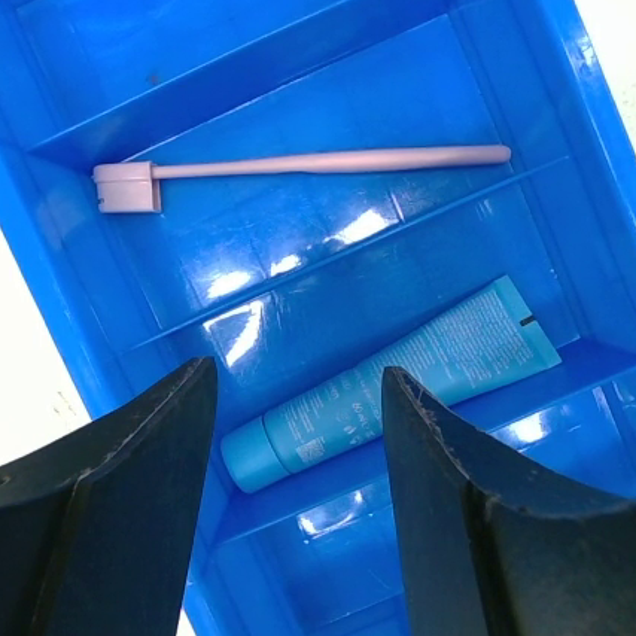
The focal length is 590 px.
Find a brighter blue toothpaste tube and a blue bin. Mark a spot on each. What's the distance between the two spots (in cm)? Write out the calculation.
Brighter blue toothpaste tube: at (483, 346), depth: about 25.4 cm
Blue bin: at (75, 57), depth: about 26.4 cm
Offset in the image plane: about 22.4 cm
Depth offset = 26.4 - 25.4 = 1.0 cm
Distance = sqrt(offset in the image plane^2 + depth offset^2) = sqrt(22.4^2 + 1.0^2) = 22.4 cm
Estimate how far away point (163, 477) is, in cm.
10.3
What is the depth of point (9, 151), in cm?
19.7
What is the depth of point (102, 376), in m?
0.194
